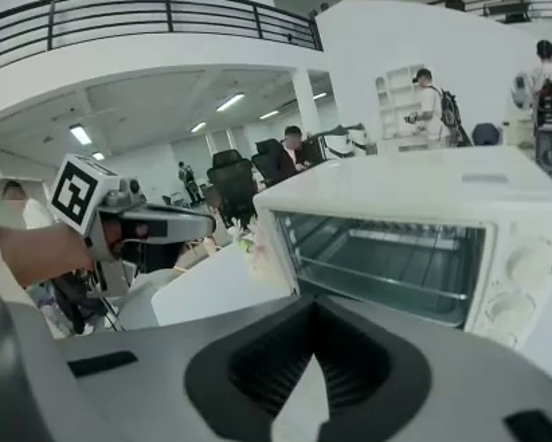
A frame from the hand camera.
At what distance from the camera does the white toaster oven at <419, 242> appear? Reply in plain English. I'd estimate 37.1 centimetres.
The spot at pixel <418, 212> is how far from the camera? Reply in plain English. It's about 16.2 centimetres away.
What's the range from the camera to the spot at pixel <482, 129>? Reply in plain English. Roughly 184.7 centimetres from the viewpoint.
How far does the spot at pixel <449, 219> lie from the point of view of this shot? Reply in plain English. About 14.1 centimetres.
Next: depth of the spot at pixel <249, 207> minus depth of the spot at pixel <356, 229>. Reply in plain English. The spot at pixel <249, 207> sits 196.1 centimetres further back.
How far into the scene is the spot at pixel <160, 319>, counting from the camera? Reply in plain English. Its depth is about 54.9 centimetres.
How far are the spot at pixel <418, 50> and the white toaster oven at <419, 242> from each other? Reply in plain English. Roughly 366.1 centimetres in a straight line.
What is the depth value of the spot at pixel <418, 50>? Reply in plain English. 201.3 centimetres or so.
